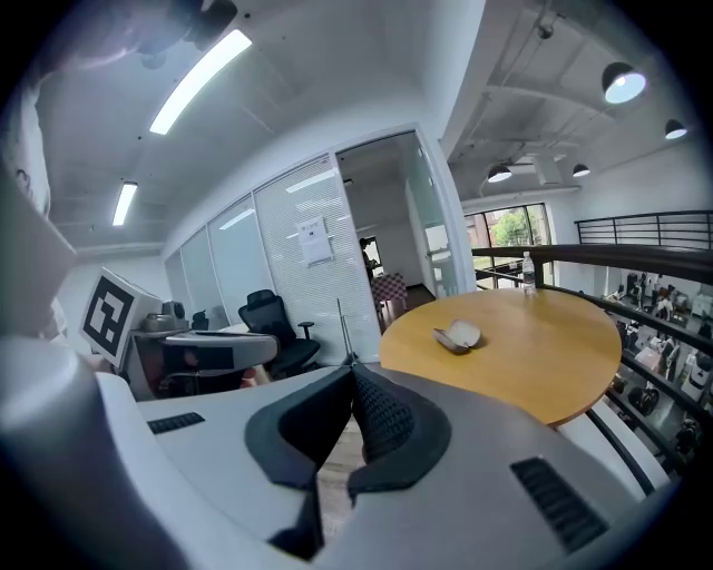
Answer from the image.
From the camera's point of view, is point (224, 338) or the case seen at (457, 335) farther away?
The case seen at (457, 335)
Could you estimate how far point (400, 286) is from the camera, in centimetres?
310.5 cm
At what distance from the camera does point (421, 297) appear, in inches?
139.2 in
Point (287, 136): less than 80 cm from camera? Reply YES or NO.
NO
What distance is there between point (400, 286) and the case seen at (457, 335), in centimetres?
257.3 cm
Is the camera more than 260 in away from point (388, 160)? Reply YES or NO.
NO
